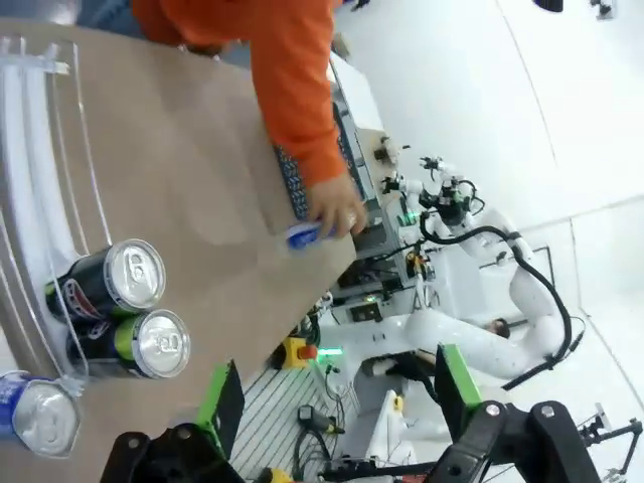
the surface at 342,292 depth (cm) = 300
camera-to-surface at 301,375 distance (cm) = 98
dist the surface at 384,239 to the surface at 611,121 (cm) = 333
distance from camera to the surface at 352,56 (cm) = 400
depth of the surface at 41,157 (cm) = 30
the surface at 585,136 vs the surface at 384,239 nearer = surface at 384,239
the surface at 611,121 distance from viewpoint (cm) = 320
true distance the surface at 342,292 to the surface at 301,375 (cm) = 203
